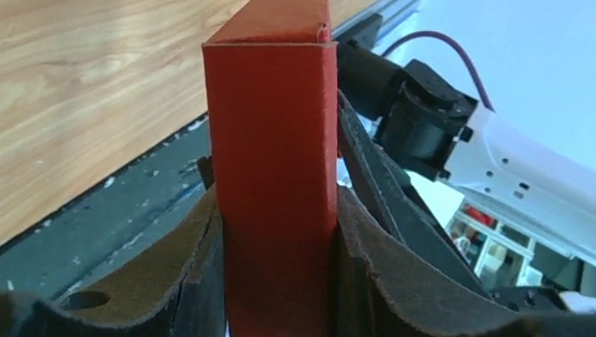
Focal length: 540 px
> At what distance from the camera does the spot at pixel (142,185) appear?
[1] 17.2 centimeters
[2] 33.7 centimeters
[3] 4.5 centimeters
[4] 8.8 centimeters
[2] 33.7 centimeters
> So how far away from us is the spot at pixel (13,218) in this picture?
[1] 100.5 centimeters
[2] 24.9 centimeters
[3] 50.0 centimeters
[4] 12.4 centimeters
[2] 24.9 centimeters
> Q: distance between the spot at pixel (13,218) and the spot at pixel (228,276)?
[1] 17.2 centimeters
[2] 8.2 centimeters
[1] 17.2 centimeters
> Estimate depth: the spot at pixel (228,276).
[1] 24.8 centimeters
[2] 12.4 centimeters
[2] 12.4 centimeters
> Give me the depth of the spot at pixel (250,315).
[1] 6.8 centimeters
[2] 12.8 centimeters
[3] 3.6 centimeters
[2] 12.8 centimeters
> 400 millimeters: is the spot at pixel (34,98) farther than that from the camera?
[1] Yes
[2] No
[2] No
